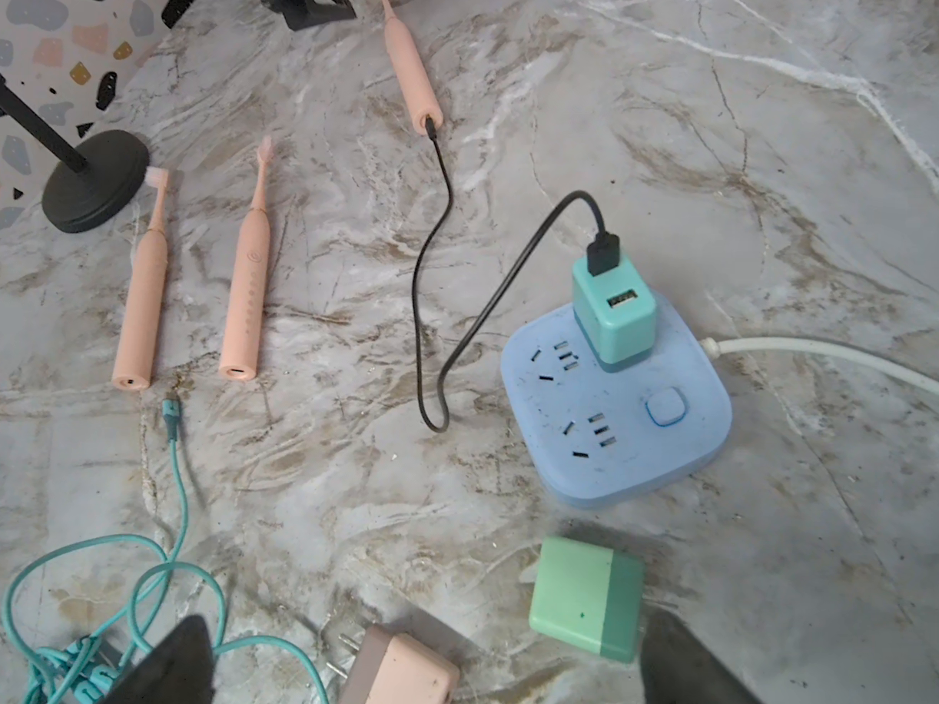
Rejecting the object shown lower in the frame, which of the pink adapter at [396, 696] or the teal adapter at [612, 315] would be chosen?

the teal adapter

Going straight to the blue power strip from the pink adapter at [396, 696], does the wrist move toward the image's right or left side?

right

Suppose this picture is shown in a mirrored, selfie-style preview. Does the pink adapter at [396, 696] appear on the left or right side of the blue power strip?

right

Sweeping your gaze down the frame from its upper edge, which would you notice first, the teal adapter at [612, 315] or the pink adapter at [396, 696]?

the teal adapter

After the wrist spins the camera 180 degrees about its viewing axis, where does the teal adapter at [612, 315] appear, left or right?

left

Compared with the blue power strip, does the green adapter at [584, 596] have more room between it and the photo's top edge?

yes

